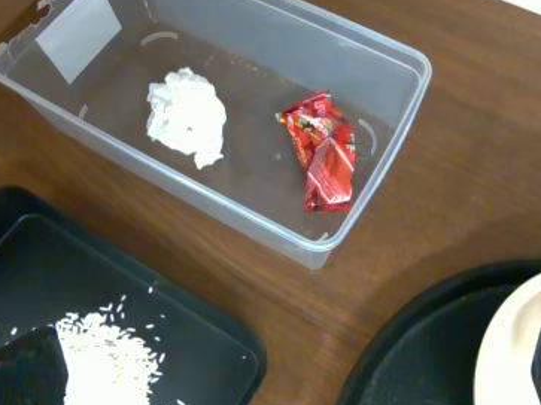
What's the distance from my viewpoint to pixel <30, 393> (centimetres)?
Roughly 9 centimetres from the viewpoint.
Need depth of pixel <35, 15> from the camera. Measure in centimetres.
About 41 centimetres from the camera.
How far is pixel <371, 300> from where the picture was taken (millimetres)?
Roughly 396 millimetres from the viewpoint.
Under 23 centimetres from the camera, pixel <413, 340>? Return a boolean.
False
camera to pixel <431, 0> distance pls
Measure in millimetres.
About 522 millimetres from the camera.
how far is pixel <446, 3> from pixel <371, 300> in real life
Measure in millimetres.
About 346 millimetres.
